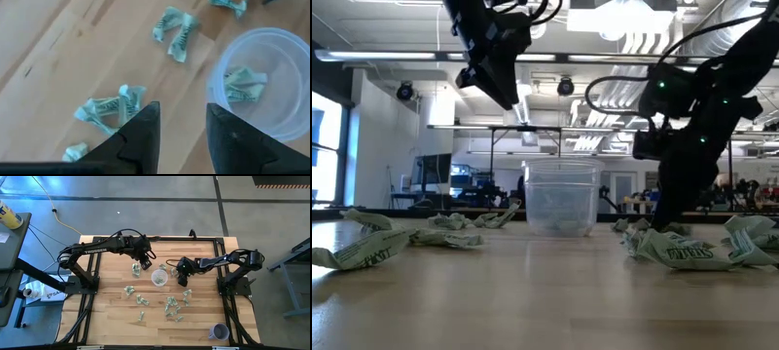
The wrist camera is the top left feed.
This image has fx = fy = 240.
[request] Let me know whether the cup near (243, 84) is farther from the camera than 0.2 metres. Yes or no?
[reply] Yes
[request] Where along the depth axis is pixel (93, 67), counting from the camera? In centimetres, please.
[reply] Pixel (93, 67) sits about 29.1 centimetres away.
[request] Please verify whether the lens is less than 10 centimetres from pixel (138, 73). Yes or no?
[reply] No
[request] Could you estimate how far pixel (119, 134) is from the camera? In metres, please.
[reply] I'd say 0.077 metres.
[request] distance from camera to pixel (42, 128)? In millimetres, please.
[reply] 282 millimetres or so.
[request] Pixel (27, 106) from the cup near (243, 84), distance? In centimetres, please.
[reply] Somewhere around 25.7 centimetres.
